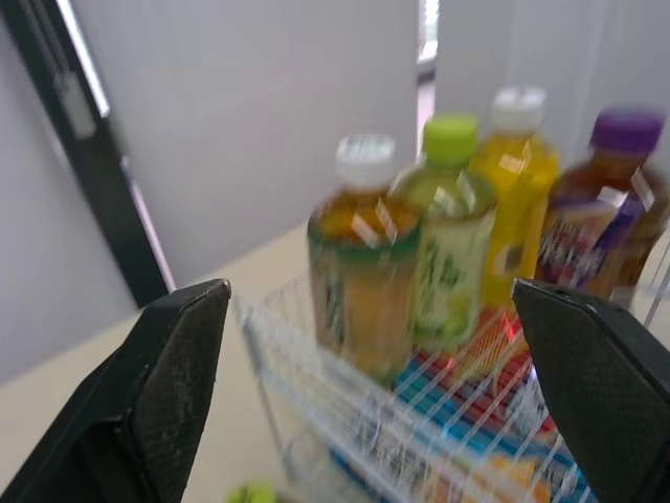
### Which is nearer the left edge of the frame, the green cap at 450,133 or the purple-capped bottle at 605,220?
the green cap

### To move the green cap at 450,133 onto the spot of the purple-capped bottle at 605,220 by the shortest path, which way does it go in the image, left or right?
right

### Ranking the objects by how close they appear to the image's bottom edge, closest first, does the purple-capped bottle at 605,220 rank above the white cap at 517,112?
yes

